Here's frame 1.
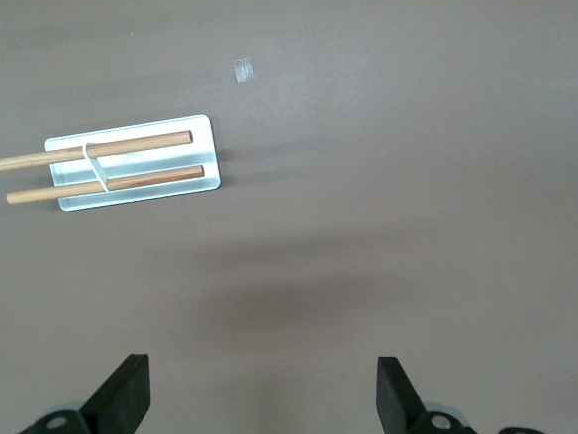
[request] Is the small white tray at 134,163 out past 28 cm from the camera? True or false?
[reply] true
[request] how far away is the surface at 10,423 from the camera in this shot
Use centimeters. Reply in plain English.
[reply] 62.0 cm from the camera.
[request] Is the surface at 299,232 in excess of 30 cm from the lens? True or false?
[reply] true
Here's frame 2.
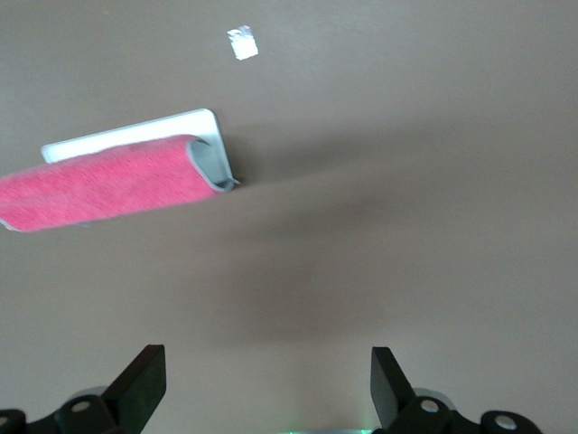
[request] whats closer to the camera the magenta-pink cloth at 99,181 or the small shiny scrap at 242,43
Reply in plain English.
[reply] Should be the magenta-pink cloth.
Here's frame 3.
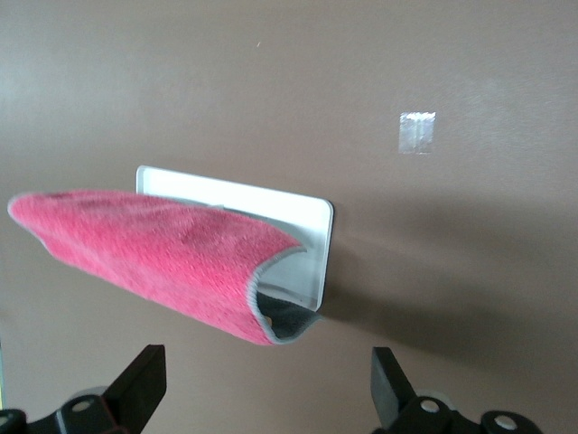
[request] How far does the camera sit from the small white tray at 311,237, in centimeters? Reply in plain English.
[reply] I'd estimate 30.5 cm.
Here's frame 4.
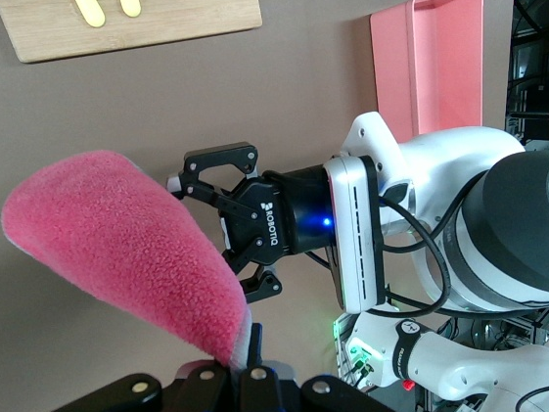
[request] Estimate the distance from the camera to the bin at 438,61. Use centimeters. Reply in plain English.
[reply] Its depth is about 88.5 cm.
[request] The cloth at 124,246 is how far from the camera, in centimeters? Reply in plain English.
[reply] The cloth at 124,246 sits about 14.2 cm away.
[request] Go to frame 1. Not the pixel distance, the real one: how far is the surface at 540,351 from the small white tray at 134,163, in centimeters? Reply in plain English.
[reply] 68.2 cm or so.
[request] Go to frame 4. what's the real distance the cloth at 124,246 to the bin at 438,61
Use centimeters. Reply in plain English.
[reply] Roughly 93.3 cm.
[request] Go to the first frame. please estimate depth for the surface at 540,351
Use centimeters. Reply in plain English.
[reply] It's roughly 60.2 cm from the lens.
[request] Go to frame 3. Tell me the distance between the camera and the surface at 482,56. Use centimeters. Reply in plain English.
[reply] The depth is 23.0 cm.
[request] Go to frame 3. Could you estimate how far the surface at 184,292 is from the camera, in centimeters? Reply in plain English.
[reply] Estimated at 21.0 cm.
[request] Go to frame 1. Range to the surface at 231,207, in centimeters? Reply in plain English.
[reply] Roughly 56.6 cm from the viewpoint.
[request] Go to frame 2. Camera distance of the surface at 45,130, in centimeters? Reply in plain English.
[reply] I'd estimate 45.5 cm.
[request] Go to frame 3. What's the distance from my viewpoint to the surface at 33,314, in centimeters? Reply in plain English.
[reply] Depth: 57.2 cm.
